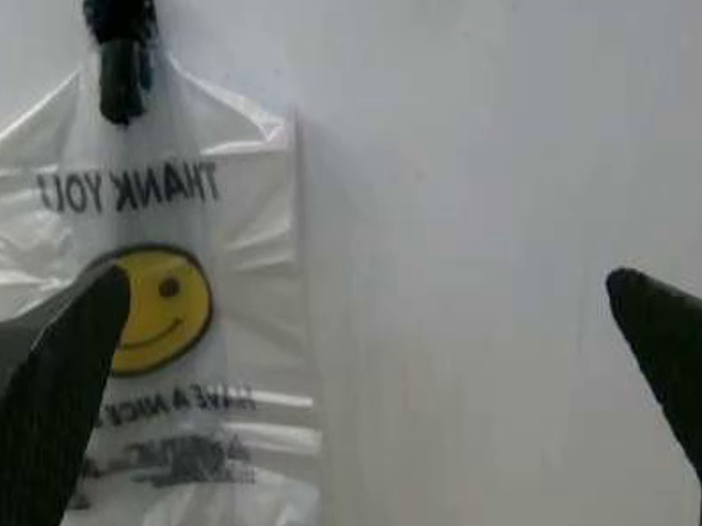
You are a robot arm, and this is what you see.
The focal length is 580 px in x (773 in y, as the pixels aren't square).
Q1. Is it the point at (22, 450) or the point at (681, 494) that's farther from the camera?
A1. The point at (681, 494).

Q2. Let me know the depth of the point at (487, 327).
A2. 529 mm.

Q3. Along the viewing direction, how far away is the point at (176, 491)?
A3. 520 mm.

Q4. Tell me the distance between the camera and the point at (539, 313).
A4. 529 mm.

